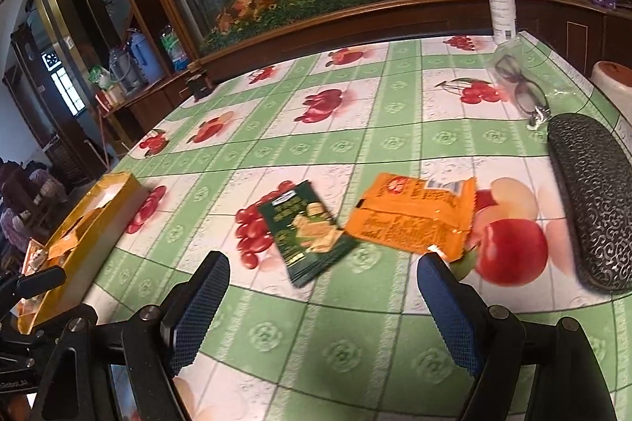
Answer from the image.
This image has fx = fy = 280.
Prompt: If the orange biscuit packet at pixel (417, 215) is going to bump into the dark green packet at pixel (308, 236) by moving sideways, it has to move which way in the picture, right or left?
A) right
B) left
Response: B) left

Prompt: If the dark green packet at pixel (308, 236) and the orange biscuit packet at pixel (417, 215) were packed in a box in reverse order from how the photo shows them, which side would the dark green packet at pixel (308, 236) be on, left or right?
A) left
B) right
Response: B) right

